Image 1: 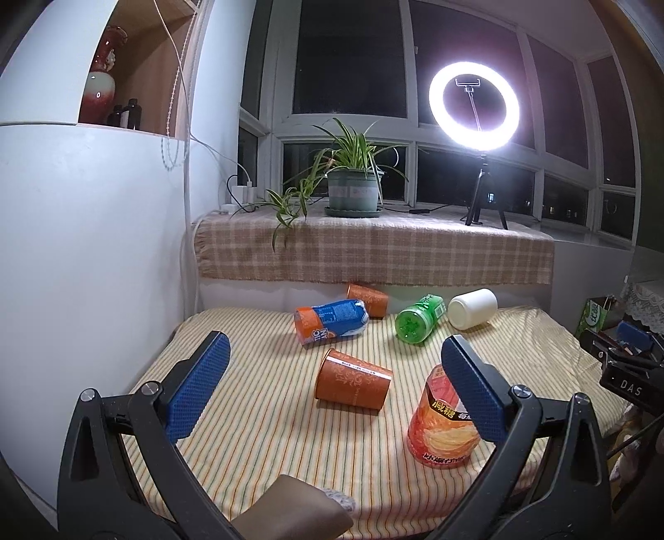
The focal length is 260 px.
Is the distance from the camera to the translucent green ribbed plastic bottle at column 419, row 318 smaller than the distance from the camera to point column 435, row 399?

no

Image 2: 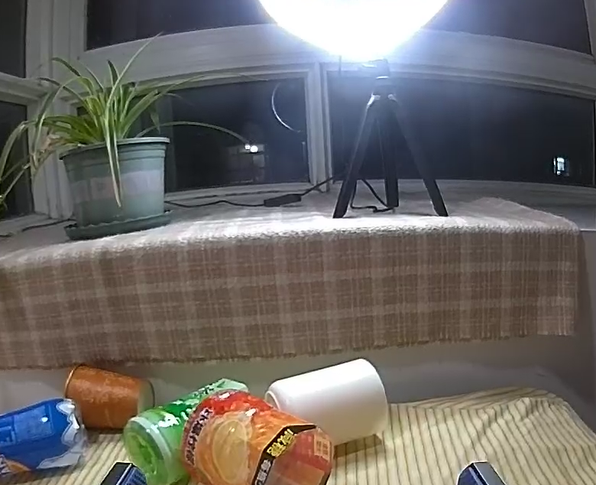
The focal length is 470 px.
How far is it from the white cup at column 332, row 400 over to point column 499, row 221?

approximately 269 millimetres

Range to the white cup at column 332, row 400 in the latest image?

approximately 380 millimetres

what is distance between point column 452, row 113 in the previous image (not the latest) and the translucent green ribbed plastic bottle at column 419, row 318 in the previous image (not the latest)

approximately 530 millimetres

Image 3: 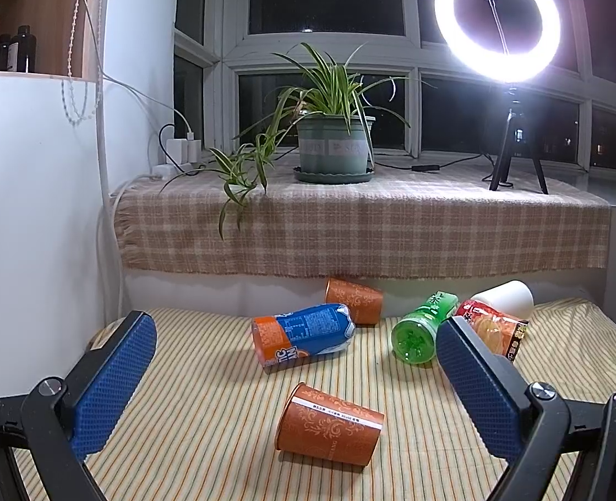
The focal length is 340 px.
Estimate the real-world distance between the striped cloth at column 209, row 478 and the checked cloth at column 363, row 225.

approximately 383 millimetres

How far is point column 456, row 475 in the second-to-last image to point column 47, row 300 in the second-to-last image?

approximately 443 millimetres

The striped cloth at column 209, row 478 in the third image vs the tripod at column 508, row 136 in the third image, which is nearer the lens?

the striped cloth

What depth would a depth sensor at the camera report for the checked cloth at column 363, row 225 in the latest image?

approximately 490 millimetres

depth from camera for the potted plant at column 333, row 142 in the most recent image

approximately 542 millimetres

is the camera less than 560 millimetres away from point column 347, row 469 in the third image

yes

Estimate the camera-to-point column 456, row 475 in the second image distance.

approximately 333 millimetres

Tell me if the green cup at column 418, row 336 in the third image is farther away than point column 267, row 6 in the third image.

no

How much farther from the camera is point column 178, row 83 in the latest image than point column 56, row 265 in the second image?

379 millimetres

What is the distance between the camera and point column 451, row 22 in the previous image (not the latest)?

approximately 1177 millimetres

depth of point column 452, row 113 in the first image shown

approximately 536 millimetres

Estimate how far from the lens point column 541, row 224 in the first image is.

approximately 1203 millimetres

